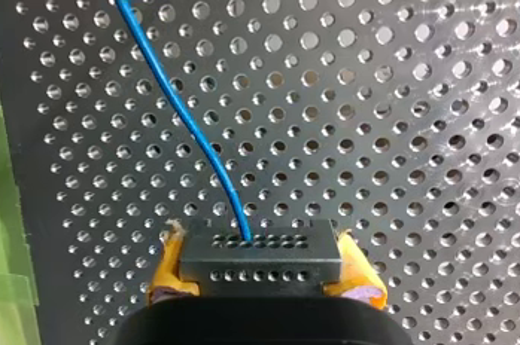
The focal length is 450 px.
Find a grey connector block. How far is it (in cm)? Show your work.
Pixel: (282, 263)
Opposite edges: (181, 258), (340, 258)
Size in pixels = 340 - 181 = 159 px
Real size ≈ 4.2 cm
Distance = focal length · real size / size in pixels = 450 · 4.2 / 159 = 11.9 cm
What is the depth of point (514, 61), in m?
0.235
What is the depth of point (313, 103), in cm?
25.9
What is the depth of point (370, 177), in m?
0.268
